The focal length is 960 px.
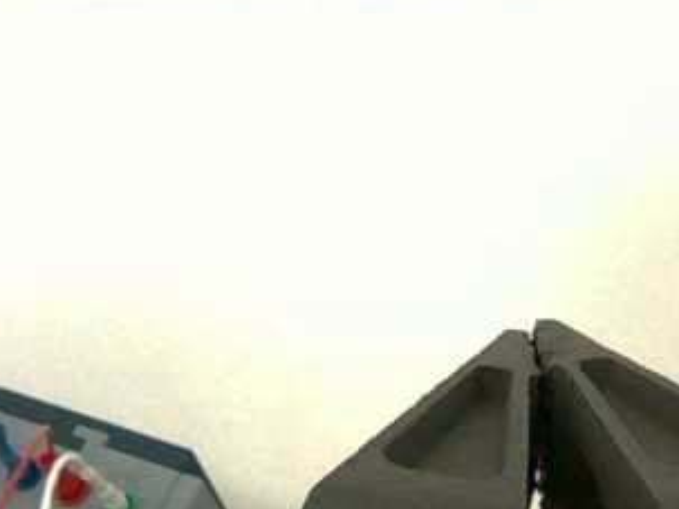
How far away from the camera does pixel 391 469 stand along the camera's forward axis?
89mm

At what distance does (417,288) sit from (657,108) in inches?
8.71

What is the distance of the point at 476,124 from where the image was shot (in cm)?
64.2

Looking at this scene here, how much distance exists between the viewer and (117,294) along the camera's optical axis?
58.5 cm

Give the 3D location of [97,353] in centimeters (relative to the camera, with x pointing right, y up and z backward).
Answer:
(-13.2, -5.4, -56.2)

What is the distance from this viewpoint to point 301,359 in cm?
54.2

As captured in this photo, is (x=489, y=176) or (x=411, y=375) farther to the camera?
(x=489, y=176)

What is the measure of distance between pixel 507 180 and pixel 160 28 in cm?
30.6

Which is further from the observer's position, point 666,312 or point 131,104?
point 131,104

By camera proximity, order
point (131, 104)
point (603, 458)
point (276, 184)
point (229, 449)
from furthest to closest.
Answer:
point (131, 104) → point (276, 184) → point (229, 449) → point (603, 458)

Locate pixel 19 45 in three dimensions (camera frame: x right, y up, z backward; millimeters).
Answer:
(-237, 158, -747)

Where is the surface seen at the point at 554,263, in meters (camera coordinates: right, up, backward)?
(0.130, -0.005, -0.563)

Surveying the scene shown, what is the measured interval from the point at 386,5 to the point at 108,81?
0.21 meters

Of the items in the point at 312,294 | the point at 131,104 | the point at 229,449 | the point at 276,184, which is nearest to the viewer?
the point at 229,449

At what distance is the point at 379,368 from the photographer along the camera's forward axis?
1.749 ft

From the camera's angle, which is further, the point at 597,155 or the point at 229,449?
the point at 597,155

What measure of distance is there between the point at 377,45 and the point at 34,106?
0.24 m

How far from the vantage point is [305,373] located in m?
0.54

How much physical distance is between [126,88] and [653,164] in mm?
373

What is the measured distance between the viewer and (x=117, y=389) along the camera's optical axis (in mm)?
545

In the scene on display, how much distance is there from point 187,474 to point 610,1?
19.86 inches

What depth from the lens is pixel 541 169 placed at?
611mm

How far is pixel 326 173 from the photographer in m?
0.63
